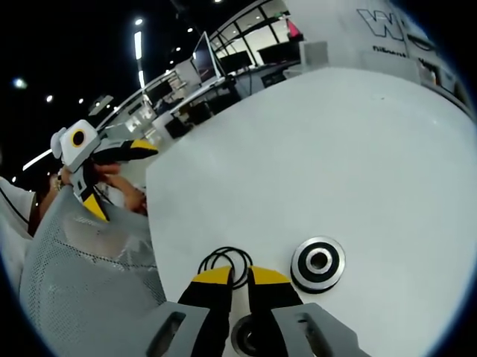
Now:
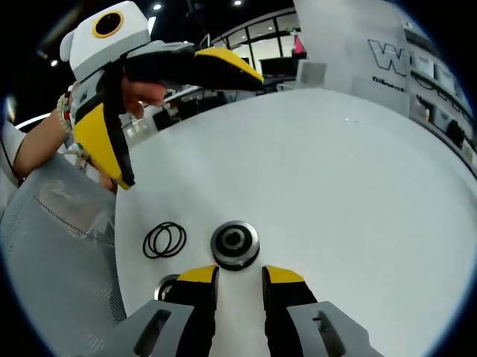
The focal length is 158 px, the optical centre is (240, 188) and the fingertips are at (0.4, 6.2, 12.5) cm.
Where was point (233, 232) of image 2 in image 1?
[318, 252]
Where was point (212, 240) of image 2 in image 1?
[292, 263]
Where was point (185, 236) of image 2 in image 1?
[250, 260]
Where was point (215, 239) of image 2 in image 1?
[297, 261]
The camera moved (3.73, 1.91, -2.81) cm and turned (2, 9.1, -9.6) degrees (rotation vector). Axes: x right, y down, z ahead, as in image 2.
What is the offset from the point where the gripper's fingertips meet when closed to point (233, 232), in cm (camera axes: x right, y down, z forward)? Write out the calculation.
Match in image 1: (318, 252)
Lens distortion: too large to triangulate
Estimated depth ≈ 13.2 cm
Right of the camera = (x - centre x) × depth / focal length = (233 - 240) × 13.2 / 158 = -0.6 cm
Down from the camera = (y - centre y) × depth / focal length = (232 - 188) × 13.2 / 158 = 3.7 cm
From the fingertips = (right, down, depth) - fingertips = (-0.6, 3.7, 13.2) - (0.4, 6.2, 12.5) = (-1.0, -2.5, 0.7) cm
Between the fingers? no
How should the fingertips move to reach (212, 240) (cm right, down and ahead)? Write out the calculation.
Match in image 1: (292, 263)
Lens distortion: too large to triangulate
Estimated depth ≈ 13.2 cm
Right of the camera ≈ -2.5 cm
Down from the camera ≈ 4.6 cm
From the fingertips = (right, down, depth) - fingertips = (-2.5, 4.6, 13.2) - (0.4, 6.2, 12.5) = (-2.9, -1.6, 0.7) cm
Between the fingers? maybe
